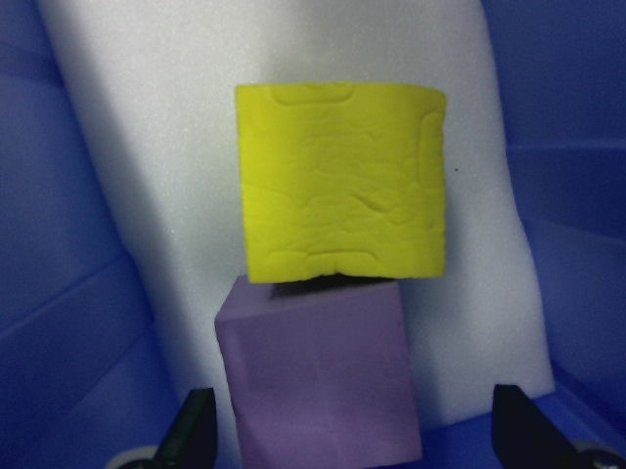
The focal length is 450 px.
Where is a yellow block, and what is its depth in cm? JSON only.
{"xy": [342, 181], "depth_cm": 13.1}
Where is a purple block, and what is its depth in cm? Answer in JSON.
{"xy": [318, 376], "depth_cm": 13.8}
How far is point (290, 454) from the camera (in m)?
0.14
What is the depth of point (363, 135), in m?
0.13
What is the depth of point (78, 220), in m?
0.17
